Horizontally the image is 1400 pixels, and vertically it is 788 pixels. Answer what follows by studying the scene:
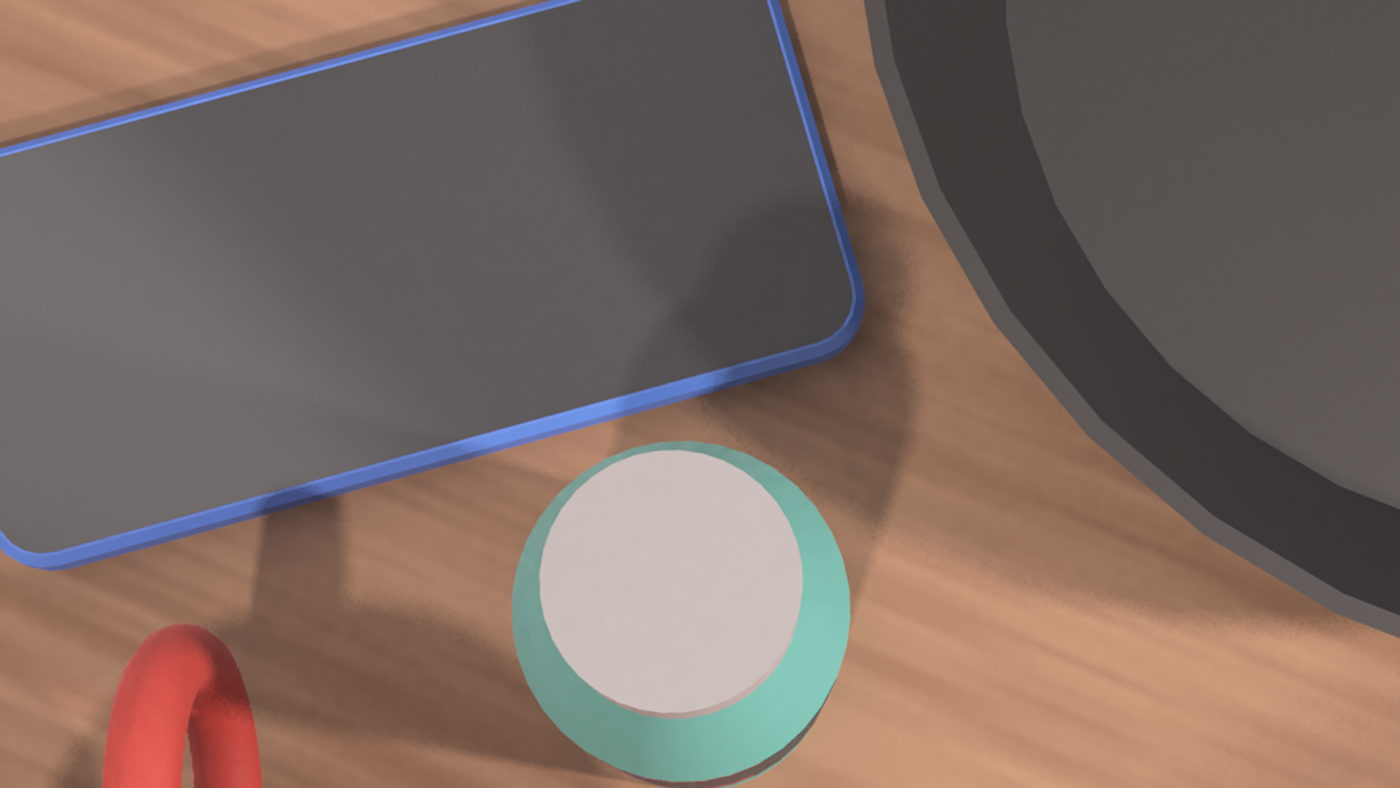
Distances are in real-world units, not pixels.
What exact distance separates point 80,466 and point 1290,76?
0.675 feet

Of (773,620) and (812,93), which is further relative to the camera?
(812,93)

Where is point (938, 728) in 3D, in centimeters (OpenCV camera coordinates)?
(3.8, 5.3, 35.6)

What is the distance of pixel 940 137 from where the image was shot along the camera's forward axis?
1.096ft

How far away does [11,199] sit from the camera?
14.48 inches

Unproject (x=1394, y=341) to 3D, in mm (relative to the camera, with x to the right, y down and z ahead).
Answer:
(111, -8, 362)

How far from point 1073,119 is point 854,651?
94 millimetres

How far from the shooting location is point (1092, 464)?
363mm

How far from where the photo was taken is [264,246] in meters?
0.365

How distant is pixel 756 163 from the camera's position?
1.200ft

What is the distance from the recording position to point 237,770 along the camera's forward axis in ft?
1.086

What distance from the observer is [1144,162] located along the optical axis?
14.50 inches

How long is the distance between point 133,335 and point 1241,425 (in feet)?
0.583

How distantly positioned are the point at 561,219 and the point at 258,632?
8.2 centimetres

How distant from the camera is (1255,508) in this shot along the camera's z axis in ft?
1.075

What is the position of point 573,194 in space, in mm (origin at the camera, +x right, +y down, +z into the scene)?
(-20, -32, 365)

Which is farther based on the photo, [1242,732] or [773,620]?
[1242,732]

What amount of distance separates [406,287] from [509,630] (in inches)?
2.26

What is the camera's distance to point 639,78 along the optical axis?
0.369 m

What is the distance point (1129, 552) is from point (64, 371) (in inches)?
6.80
